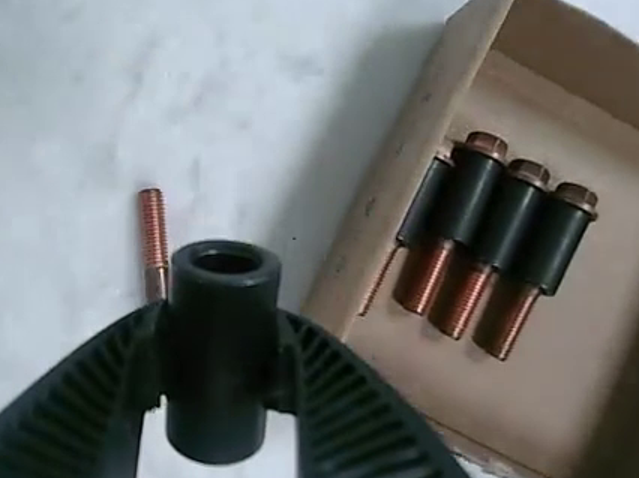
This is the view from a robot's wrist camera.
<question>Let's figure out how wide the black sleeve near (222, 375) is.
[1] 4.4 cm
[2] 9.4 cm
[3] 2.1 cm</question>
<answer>[3] 2.1 cm</answer>
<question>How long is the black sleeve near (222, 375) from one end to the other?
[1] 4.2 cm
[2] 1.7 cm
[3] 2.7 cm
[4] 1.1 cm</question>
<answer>[1] 4.2 cm</answer>
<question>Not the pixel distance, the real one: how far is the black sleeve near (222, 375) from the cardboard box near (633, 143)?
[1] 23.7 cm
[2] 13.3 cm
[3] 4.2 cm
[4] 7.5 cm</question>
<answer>[1] 23.7 cm</answer>
